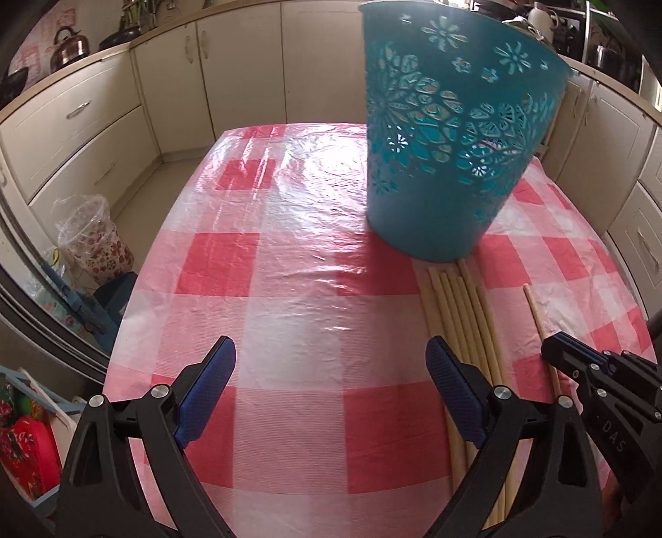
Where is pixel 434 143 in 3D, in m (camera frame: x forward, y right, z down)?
(0.106, 0.051, -0.061)

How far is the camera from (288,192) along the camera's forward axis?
218 mm

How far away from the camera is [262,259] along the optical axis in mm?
171

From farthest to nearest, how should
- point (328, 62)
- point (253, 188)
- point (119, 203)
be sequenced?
point (119, 203) > point (328, 62) > point (253, 188)

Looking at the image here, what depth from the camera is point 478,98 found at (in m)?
0.076

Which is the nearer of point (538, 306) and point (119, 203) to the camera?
point (538, 306)

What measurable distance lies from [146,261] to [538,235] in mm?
361

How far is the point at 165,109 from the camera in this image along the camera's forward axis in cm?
86.8

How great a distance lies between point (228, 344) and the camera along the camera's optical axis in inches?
4.13

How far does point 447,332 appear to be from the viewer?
0.459ft

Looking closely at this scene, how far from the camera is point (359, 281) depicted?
0.163 metres

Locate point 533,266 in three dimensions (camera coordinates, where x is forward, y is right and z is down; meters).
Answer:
(0.173, 0.181, -0.002)

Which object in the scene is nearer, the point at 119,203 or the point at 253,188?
the point at 253,188

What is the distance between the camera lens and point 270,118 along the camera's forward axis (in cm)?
96.8

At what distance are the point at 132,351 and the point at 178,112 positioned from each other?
4.163ft

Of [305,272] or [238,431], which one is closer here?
[238,431]

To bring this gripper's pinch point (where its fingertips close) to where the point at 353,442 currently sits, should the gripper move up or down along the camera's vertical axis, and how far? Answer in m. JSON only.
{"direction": "down", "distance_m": 0.049}

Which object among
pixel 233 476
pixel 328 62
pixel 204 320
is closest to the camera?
pixel 233 476

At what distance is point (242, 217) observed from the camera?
196 mm

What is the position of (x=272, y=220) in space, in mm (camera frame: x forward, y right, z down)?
(195, -44, -38)

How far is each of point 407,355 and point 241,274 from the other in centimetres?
11.6

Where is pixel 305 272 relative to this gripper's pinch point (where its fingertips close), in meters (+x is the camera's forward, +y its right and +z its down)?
(0.035, -0.015, -0.032)

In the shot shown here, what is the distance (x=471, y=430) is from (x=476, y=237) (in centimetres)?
13.6

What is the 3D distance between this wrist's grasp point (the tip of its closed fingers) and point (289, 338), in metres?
0.023

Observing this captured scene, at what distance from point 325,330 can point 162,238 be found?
0.149 meters

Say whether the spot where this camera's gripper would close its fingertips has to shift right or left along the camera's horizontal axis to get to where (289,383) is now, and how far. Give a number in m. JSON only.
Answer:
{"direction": "left", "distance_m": 0.020}

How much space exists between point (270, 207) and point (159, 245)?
0.323ft
